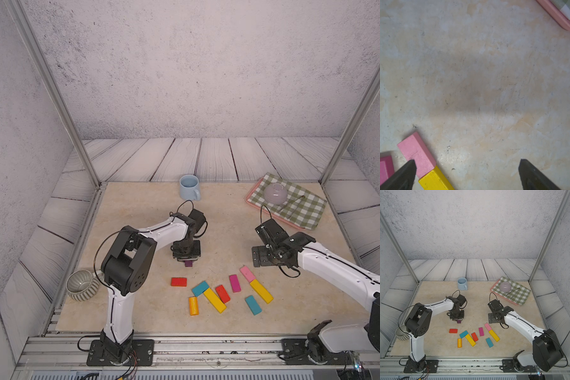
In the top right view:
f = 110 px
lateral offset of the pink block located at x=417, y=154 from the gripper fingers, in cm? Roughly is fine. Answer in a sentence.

Measured left/right from the fingertips, the pink block located at x=417, y=154 sits 8 cm left.

